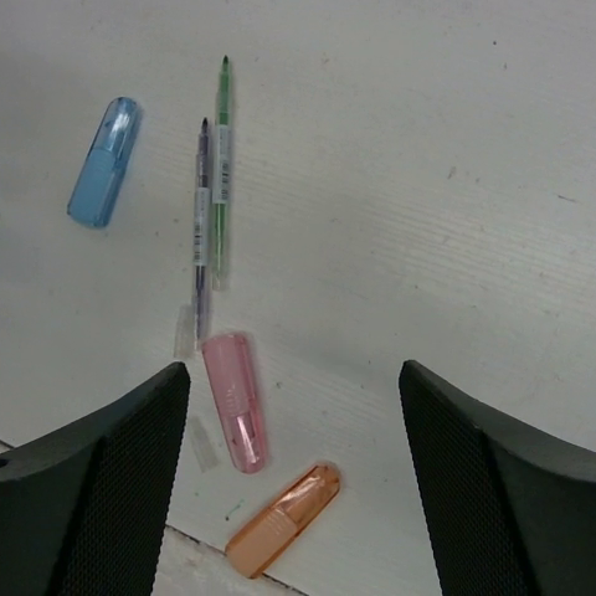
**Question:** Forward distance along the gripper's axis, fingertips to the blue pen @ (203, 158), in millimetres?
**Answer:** About 181 millimetres, forward only.

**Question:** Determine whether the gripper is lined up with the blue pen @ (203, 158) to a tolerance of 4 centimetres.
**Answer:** No.

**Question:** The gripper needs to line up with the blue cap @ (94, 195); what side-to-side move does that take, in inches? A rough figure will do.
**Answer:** Roughly 5 inches left.

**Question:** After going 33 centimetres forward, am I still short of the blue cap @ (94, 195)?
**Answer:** No.

